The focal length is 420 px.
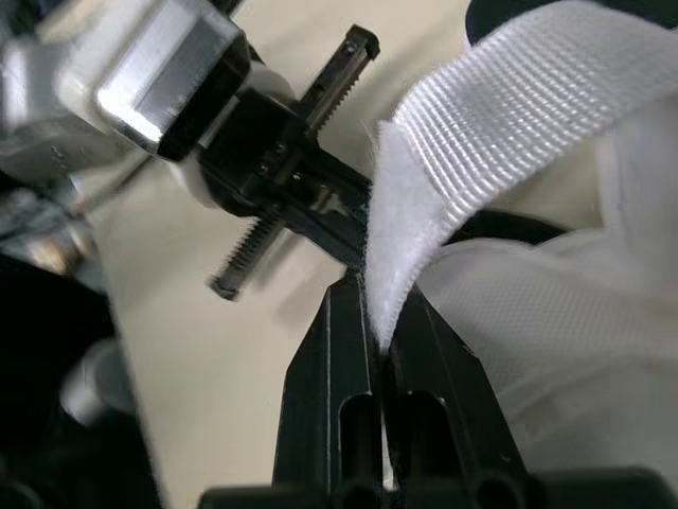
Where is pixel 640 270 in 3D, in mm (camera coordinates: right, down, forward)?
(85, 3, 116)

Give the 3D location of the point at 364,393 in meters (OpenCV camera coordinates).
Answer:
(0.004, 0.020, 0.061)

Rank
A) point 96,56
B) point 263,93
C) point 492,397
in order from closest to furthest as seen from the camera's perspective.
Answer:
point 492,397
point 96,56
point 263,93

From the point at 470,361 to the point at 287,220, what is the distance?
0.356 feet

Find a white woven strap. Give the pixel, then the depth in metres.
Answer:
(509,118), 0.062 metres

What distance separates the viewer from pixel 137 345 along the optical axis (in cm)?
23.7

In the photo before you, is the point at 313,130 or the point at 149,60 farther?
the point at 313,130

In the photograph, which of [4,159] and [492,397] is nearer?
[492,397]

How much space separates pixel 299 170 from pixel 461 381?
0.114 m

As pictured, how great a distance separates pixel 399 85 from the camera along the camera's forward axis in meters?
0.225

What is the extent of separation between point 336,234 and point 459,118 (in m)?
0.087

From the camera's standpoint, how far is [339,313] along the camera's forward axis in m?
0.074

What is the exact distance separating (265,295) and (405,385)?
156 millimetres

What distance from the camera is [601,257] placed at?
124 mm

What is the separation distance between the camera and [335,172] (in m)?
0.155

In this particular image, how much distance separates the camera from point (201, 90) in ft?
0.359

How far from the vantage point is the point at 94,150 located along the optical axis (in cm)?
20.7

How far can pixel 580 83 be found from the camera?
0.060 m
